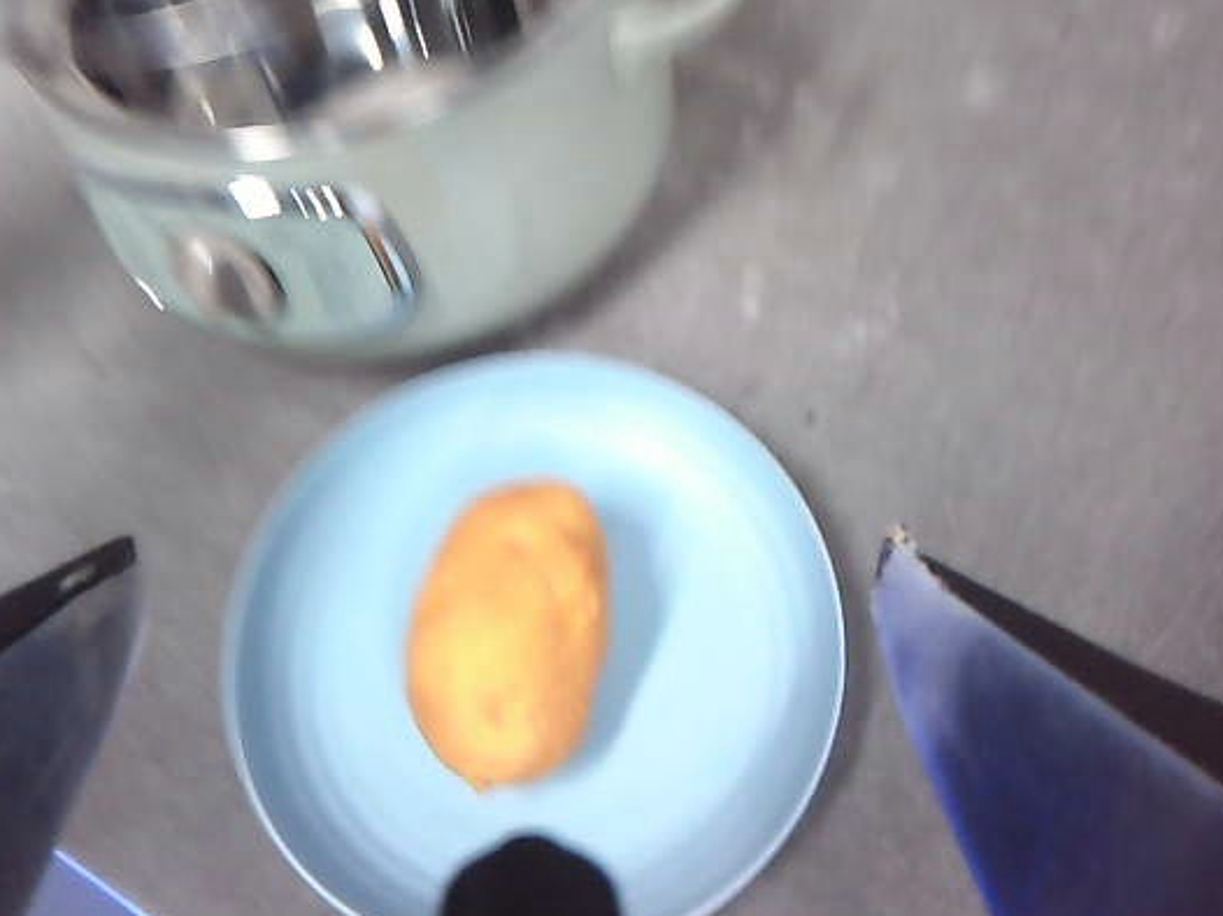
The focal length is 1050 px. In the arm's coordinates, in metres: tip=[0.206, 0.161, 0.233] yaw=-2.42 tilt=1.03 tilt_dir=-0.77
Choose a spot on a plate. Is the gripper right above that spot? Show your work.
Plate: at (689, 784)
Spot straight below the gripper: (594, 908)
Offset right in the image: about 0.030 m
Offset up in the image: about 0.034 m
Image right, in the arm's axes = (cos(yaw), sin(yaw)) = (cos(-2.42), sin(-2.42)) = (-0.751, -0.661)
Image up, in the arm's axes = (-sin(yaw), cos(yaw)) = (0.661, -0.751)
Move = offset right * image right + offset up * image up = 0.030 * (-0.751, -0.661) + 0.034 * (0.661, -0.751) = (0.000, -0.045) m
Target = tip + move = (0.206, 0.161) + (0.000, -0.045) = (0.206, 0.116) m
Length of the move = sqrt(0.000^2 + (-0.045)^2) = 0.045 m
Lined up (within 0.02 m)? 0.045 >= 0.02, so no
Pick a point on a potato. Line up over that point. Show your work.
Potato: at (508, 640)
Spot straight below the gripper: (594, 908)
Offset right in the image: about -0.021 m
Offset up in the image: about 0.060 m
Image right, in the arm's axes = (cos(yaw), sin(yaw)) = (cos(-2.42), sin(-2.42)) = (-0.751, -0.661)
Image up, in the arm's axes = (-sin(yaw), cos(yaw)) = (0.661, -0.751)
Move = offset right * image right + offset up * image up = -0.021 * (-0.751, -0.661) + 0.060 * (0.661, -0.751) = (0.055, -0.031) m
Target = tip + move = (0.206, 0.161) + (0.055, -0.031) = (0.261, 0.130) m
Length of the move = sqrt(0.055^2 + (-0.031)^2) = 0.063 m
Lined up before moving (within 0.02 m)? 0.063 >= 0.02, so no
